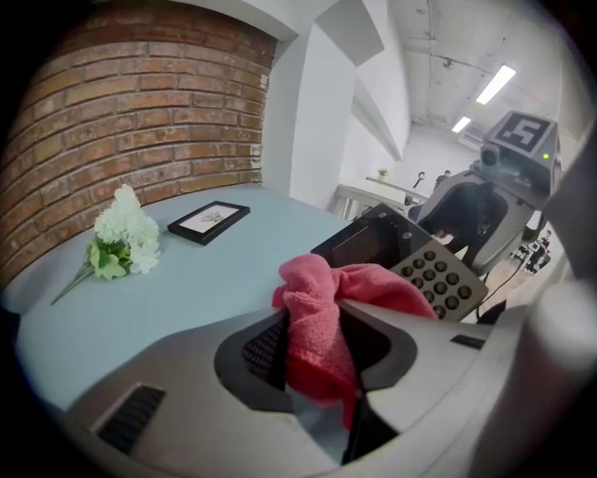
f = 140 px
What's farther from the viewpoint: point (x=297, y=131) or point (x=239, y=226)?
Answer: point (x=297, y=131)
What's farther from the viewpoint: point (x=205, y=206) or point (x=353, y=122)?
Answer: point (x=353, y=122)
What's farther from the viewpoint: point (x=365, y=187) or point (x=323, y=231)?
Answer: point (x=365, y=187)
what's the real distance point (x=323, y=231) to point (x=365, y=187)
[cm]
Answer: 74.1
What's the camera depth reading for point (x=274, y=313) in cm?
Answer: 8.4
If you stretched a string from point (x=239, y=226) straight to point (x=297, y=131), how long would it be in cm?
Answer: 41.1
